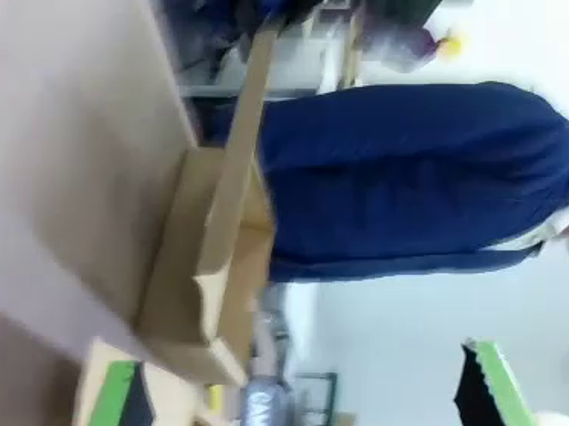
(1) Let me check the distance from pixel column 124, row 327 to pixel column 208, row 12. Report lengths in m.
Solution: 2.11 m.
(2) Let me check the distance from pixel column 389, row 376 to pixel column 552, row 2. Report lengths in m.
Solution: 2.73 m.
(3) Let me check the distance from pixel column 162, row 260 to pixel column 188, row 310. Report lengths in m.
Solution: 0.06 m.
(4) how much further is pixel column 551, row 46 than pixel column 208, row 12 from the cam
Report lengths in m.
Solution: 0.65 m.
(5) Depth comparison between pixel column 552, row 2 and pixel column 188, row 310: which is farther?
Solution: Pixel column 552, row 2.
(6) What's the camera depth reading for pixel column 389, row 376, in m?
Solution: 3.83 m.
